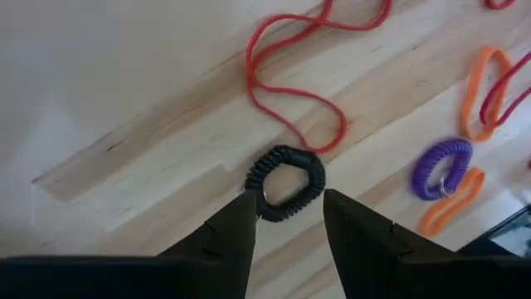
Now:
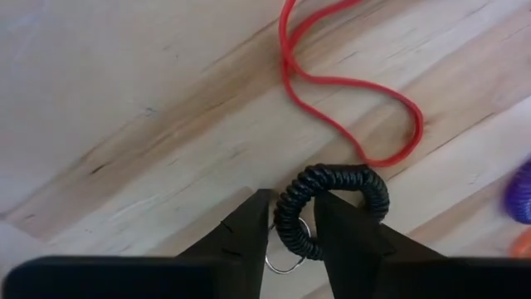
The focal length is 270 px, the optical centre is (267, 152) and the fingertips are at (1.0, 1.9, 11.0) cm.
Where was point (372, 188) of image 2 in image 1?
[316, 169]
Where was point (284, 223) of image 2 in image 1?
[252, 188]
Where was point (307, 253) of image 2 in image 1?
[266, 213]
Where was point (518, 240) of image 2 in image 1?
[426, 214]
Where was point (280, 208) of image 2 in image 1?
[249, 177]
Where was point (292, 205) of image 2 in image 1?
[258, 175]
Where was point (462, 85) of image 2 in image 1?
[372, 97]
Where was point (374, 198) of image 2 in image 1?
[316, 177]
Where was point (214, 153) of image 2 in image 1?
[199, 137]
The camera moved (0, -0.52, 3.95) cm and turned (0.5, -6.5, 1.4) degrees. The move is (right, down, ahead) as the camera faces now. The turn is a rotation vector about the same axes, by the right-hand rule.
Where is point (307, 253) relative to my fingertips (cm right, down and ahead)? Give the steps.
In image 1: (266, 213)
Lens distortion: small
Corrected for the turn = (266, 213) rotated by (-0.5, 6.5, -1.4) degrees = (298, 216)
Disparity in y = 216 − 253 = -37 px
Pixels from centre = 216 − 152 = 64 px
Depth = (focal length × move down − pixels from centre × move ahead) ÷ disparity = (270 × (-0.52) − 64 × 3.95) ÷ (-37) = (-140.4 − 252.8) ÷ (-37) = -393.2 ÷ (-37) = 10.6 cm
Right of the camera = (x − centre x) × depth ÷ focal length = (307 − 267) × 10.6 ÷ 270 = 1.6 cm
Down from the camera = (y − centre y) × depth ÷ focal length = (253 − 152) × 10.6 ÷ 270 = 4.0 cm
From the fingertips = (right, down, depth) − fingertips = (1.6, 4.0, 10.6) − (1.0, 1.9, 11.0) = (0.6, 2.1, -0.4) cm
Would closing now pinch that exact spot? no
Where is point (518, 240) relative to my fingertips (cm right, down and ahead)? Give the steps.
In image 1: (426, 214)
Lens distortion: small
Corrected for the turn = (426, 214) rotated by (-0.5, 6.5, -1.4) degrees = (472, 217)
Disparity in x = 472 − 518 = -46 px
Pixels from centre = 472 − 267 = 205 px
Depth = (focal length × move right − pixels from centre × move ahead) ÷ disparity = (270 × 0 − 205 × 3.95) ÷ (-46) = (0 − 809.75) ÷ (-46) = -809.75 ÷ (-46) = 17.6 cm
Right of the camera ≈ 16.6 cm
Down from the camera ≈ 5.8 cm
From the fingertips = (right, down, depth) − fingertips = (16.6, 5.8, 17.6) − (1.0, 1.9, 11.0) = (15.6, 3.9, 6.6) cm
Would closing now pinch that exact spot? no
